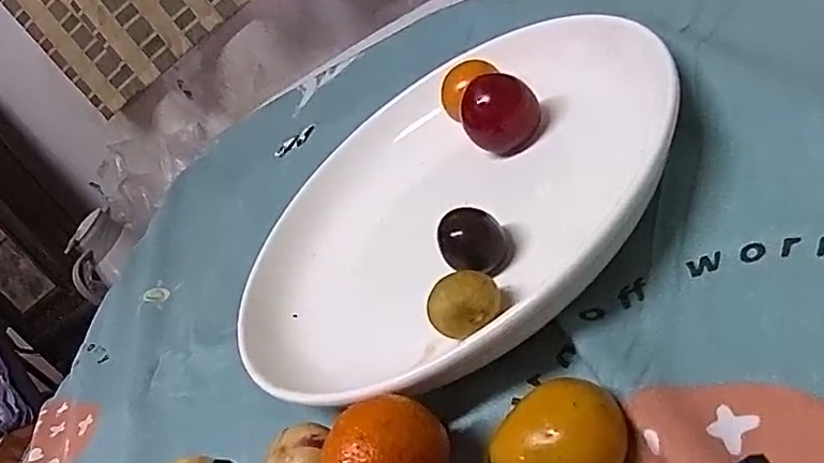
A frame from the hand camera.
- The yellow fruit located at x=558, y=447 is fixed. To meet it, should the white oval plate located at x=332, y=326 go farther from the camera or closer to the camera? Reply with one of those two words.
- Closer.
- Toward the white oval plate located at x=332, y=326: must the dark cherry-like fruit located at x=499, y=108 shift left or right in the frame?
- Left.
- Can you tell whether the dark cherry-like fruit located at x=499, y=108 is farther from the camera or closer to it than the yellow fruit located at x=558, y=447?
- Farther.
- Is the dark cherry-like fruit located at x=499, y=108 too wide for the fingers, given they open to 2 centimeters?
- Yes.
